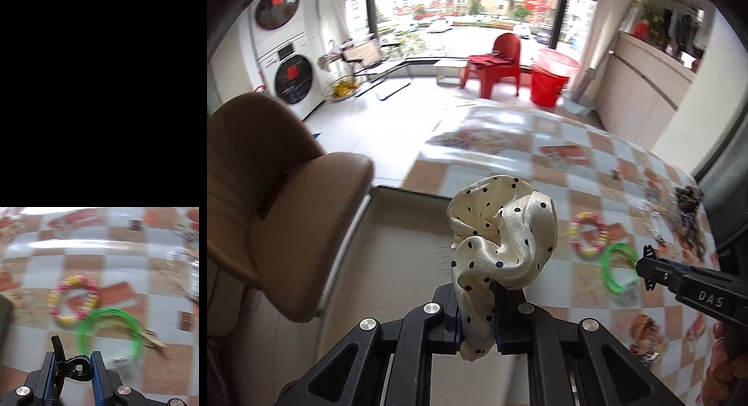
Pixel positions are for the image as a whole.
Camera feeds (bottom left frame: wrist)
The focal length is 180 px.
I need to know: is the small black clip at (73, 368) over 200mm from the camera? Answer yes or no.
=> no
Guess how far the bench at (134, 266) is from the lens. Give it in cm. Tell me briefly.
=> The camera is separated from the bench at (134, 266) by 25.6cm.
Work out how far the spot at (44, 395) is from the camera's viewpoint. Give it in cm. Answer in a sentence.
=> The distance between the lens and the spot at (44, 395) is 6.4cm.
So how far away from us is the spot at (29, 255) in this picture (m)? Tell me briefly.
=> The spot at (29, 255) is at a depth of 0.293m.
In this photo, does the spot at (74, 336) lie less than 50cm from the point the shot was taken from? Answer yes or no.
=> yes
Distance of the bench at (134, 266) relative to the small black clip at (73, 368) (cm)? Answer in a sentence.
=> The vector from the small black clip at (73, 368) to the bench at (134, 266) has a length of 19.0cm.
